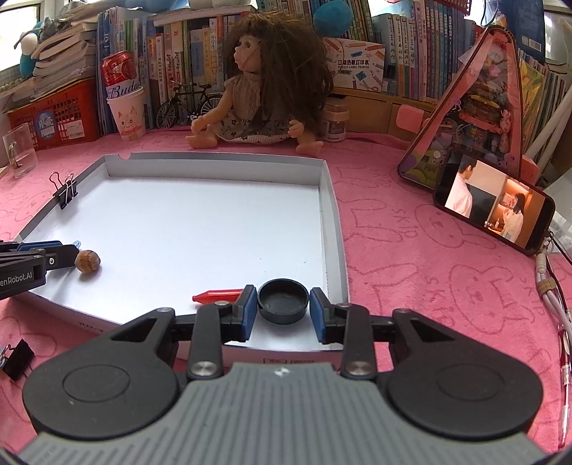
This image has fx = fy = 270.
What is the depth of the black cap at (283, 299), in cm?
17.0
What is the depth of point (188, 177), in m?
0.311
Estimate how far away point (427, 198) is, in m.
0.308
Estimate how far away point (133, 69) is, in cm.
37.8
